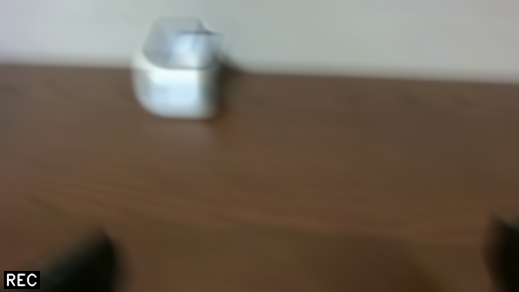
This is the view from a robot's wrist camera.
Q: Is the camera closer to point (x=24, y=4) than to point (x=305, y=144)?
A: No.
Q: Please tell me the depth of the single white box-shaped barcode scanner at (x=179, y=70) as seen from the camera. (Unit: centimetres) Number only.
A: 46.9
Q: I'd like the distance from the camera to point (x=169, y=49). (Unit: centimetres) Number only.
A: 50.4
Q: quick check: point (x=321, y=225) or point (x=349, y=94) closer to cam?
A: point (x=321, y=225)
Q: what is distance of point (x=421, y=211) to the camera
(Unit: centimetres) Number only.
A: 32.0
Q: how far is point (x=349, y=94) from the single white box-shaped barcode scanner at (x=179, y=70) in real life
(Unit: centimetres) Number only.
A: 23.4
